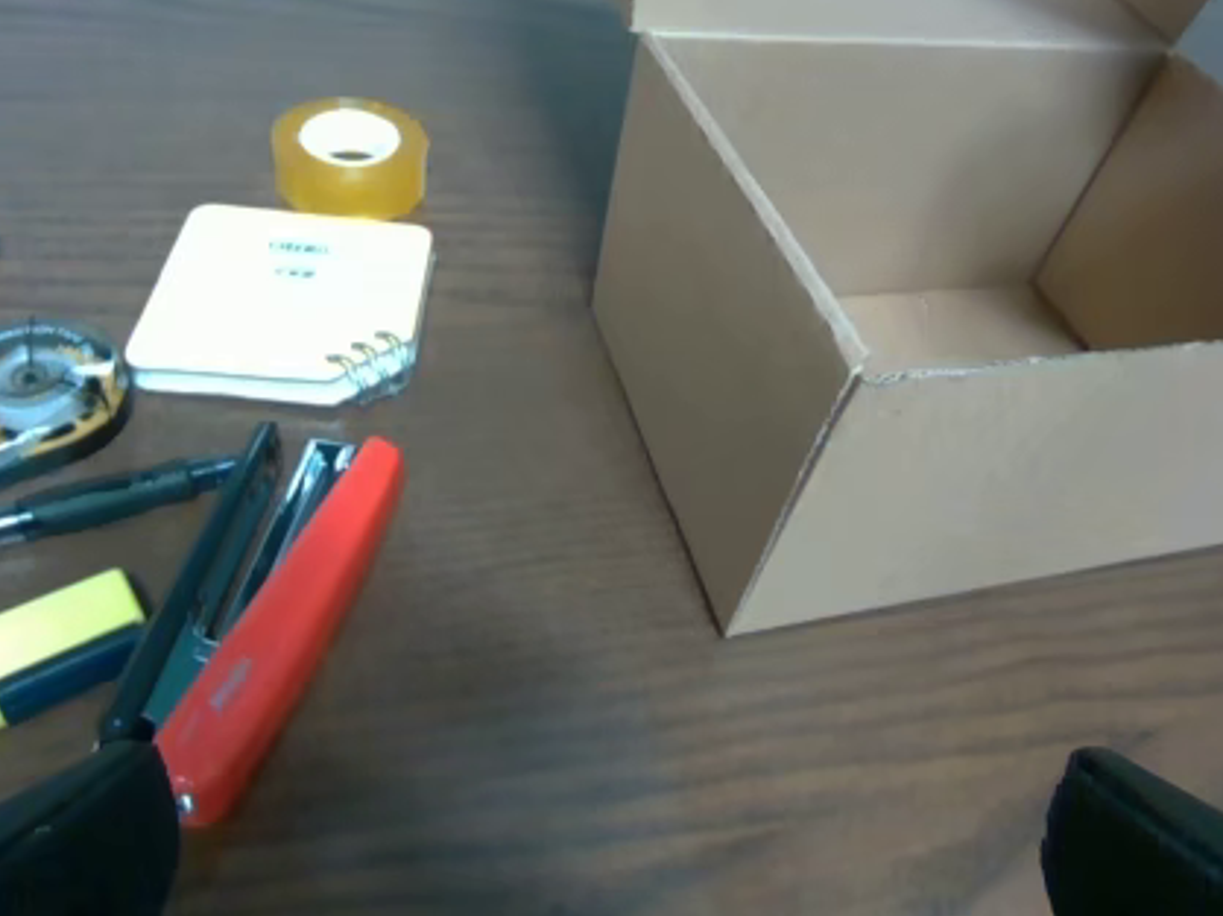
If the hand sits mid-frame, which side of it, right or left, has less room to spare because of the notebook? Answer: left
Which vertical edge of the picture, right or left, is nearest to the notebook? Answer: left
